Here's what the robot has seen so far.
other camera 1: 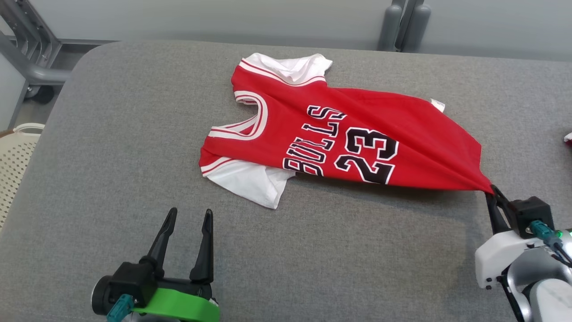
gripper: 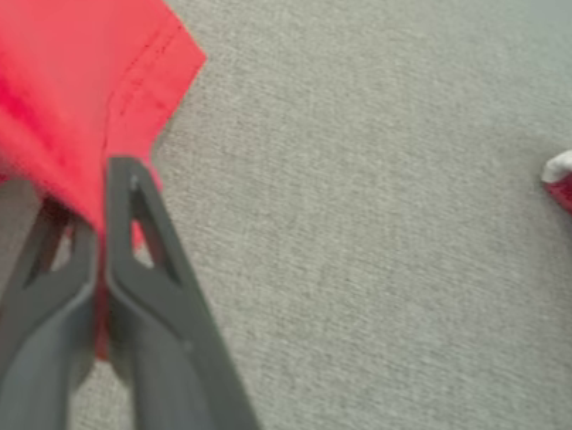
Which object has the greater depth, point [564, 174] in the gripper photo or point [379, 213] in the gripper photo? point [564, 174] in the gripper photo
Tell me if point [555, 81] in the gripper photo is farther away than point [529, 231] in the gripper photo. Yes
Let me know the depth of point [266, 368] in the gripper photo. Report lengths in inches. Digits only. 7.8
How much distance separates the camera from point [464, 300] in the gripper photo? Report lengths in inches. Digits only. 9.9
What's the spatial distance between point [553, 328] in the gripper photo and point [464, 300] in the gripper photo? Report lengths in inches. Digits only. 1.3
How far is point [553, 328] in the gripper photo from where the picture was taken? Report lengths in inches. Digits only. 10.4
